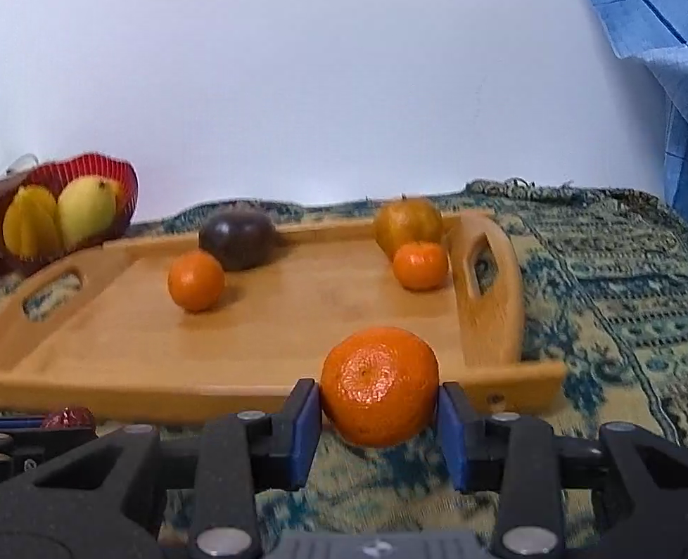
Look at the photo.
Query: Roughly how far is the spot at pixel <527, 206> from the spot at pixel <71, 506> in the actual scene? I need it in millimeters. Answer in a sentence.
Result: The distance of the spot at pixel <527, 206> from the spot at pixel <71, 506> is about 566 mm.
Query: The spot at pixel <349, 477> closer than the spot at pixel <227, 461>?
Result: No
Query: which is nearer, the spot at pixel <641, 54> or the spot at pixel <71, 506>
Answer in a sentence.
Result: Measured from the camera, the closer of the spot at pixel <641, 54> and the spot at pixel <71, 506> is the spot at pixel <71, 506>.
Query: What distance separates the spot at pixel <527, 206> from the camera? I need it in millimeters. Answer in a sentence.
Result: The spot at pixel <527, 206> lies at roughly 559 mm from the camera.
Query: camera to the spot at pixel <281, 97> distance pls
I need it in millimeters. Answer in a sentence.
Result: Relative to the camera, the spot at pixel <281, 97> sits at a depth of 731 mm.
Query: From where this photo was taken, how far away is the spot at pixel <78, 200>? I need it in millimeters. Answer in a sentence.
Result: The camera is separated from the spot at pixel <78, 200> by 554 mm.
